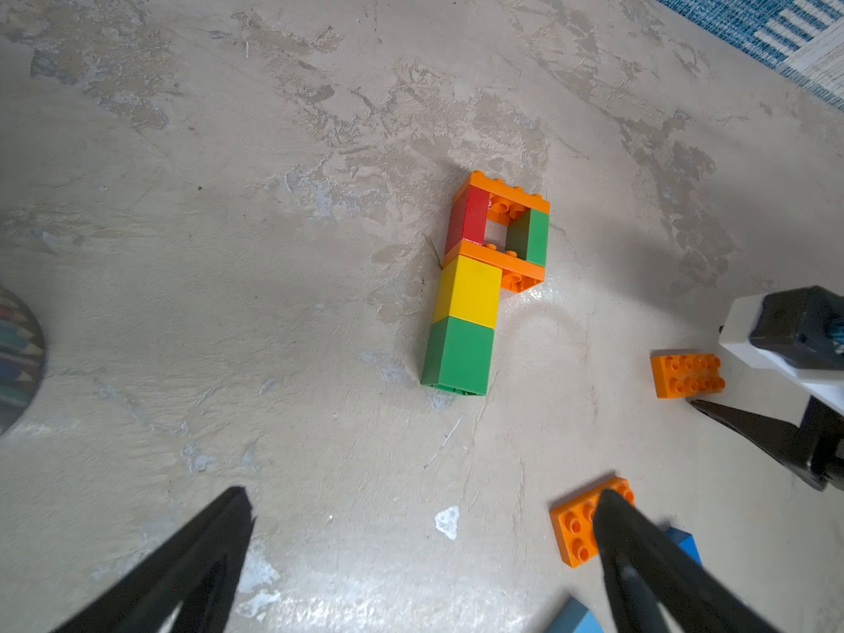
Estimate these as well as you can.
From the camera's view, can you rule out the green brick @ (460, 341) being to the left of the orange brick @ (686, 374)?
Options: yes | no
no
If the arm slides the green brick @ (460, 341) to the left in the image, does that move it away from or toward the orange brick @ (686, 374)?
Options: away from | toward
away from
